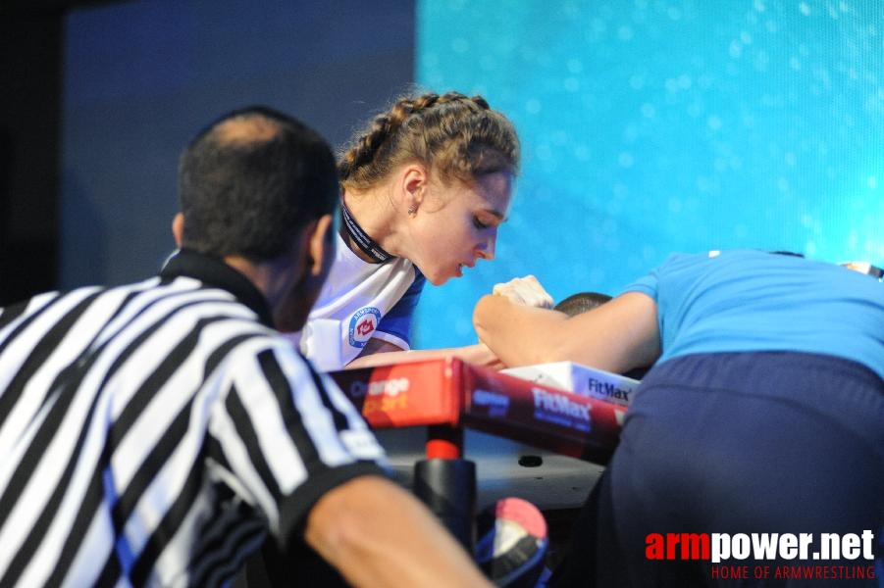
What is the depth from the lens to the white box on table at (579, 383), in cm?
388.8
